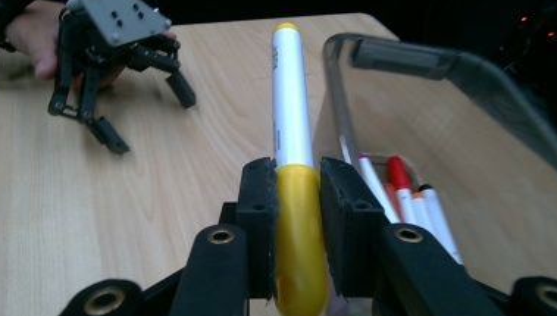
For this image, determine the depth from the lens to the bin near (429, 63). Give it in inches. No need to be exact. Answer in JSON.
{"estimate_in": 12}
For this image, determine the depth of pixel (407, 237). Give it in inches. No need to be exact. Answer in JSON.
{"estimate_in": 3}
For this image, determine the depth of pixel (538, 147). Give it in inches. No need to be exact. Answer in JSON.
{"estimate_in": 9}
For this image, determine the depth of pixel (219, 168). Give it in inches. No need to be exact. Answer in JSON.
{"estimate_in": 13}
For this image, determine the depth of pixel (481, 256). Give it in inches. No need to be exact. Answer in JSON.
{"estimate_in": 11}
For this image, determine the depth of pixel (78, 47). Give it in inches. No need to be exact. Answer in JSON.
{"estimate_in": 11}
